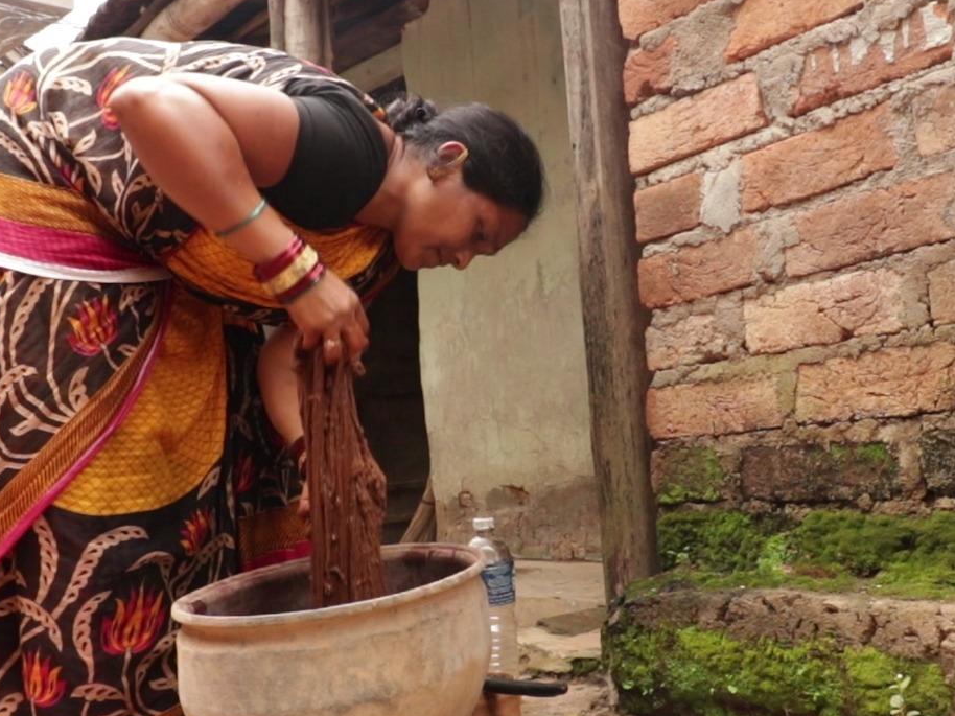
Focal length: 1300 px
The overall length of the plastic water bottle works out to 0.25m.
